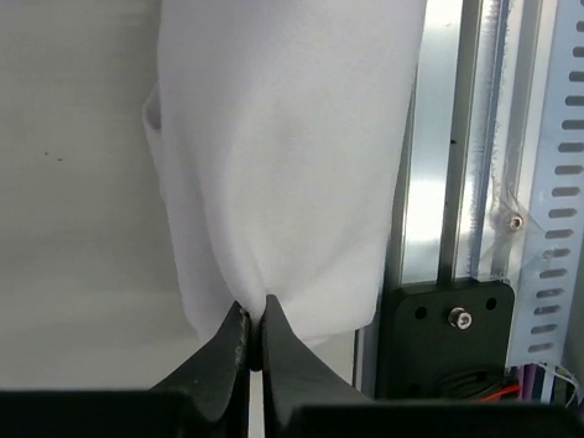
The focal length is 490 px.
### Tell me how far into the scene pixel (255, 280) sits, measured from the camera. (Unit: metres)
approx. 0.133 meters

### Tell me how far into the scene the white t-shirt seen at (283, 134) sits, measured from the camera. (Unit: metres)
approx. 0.136 meters

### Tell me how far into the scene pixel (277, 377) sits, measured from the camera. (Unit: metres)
approx. 0.084 meters

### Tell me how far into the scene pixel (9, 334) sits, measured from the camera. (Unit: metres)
approx. 0.178 meters

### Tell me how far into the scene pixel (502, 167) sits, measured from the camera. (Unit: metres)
approx. 0.239 meters

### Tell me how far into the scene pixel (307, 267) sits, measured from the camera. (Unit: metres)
approx. 0.150 meters

